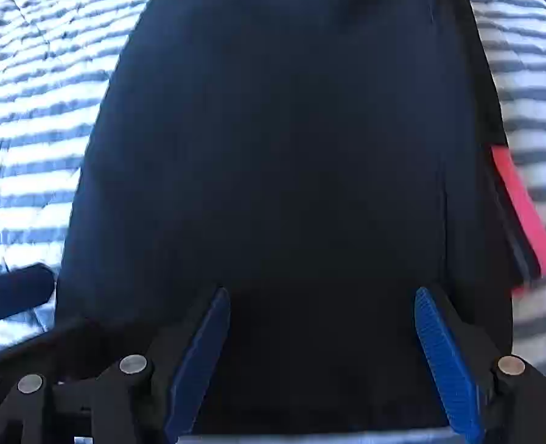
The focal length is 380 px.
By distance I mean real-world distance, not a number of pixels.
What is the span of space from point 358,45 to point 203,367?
143 millimetres

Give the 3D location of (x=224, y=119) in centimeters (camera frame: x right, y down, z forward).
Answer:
(-2.0, -4.1, 15.0)

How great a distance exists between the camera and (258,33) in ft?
0.534

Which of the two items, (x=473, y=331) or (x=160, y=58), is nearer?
(x=473, y=331)

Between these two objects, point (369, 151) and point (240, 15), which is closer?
point (369, 151)

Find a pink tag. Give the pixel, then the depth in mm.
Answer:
(526, 211), 121 mm

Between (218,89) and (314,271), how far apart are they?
0.286 ft

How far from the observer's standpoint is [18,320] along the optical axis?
0.150m

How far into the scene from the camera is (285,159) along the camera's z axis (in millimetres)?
140

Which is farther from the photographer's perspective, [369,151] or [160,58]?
[160,58]

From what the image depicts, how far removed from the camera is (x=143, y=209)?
0.466 ft

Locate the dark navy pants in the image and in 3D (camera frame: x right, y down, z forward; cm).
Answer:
(282, 112), at (0.3, -4.4, 14.7)

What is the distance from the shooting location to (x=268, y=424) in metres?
0.119

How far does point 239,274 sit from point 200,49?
0.109 metres

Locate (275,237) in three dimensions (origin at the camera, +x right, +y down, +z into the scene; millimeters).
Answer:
(1, 6, 132)

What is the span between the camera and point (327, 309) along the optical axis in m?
0.122

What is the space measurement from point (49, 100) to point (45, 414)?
0.695 ft

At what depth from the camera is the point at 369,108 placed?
0.142m

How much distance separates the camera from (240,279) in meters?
0.129
